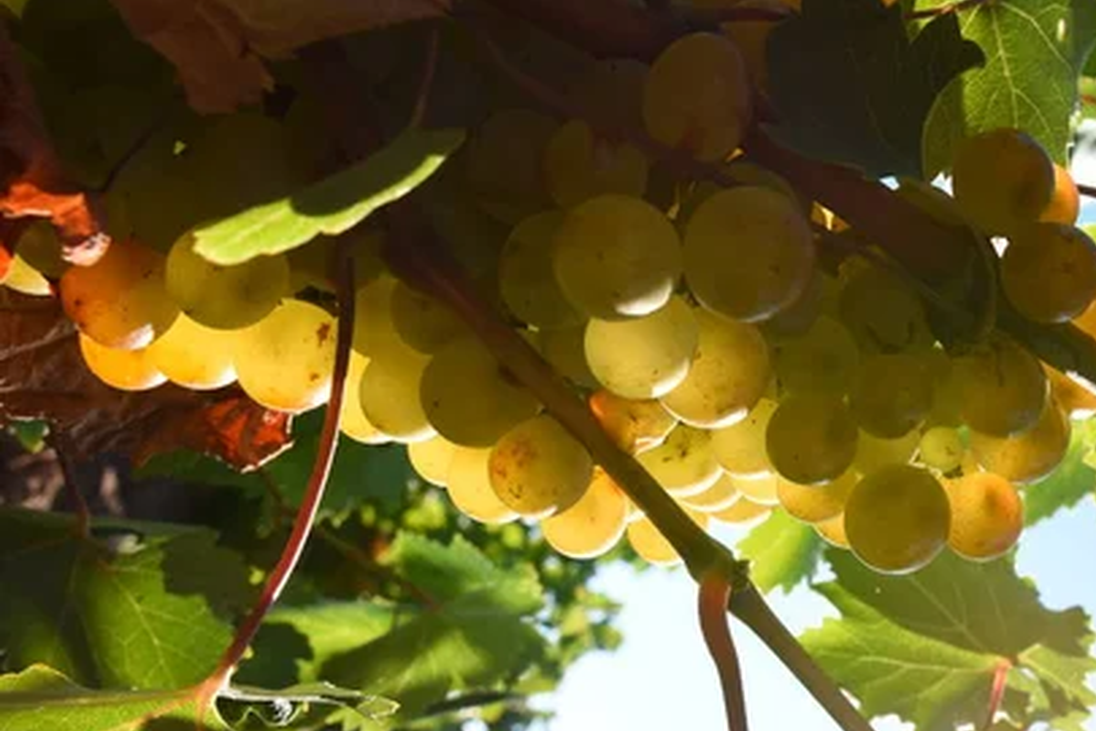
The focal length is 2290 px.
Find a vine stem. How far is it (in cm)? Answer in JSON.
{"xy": [307, 507], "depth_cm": 32.4}
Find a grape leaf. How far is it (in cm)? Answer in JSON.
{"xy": [951, 645], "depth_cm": 46.7}
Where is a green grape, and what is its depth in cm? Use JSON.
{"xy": [748, 253], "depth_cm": 29.5}
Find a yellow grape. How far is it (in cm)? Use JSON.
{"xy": [699, 96], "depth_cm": 29.9}
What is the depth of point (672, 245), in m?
0.303
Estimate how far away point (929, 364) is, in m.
0.320
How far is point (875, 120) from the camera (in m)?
0.307
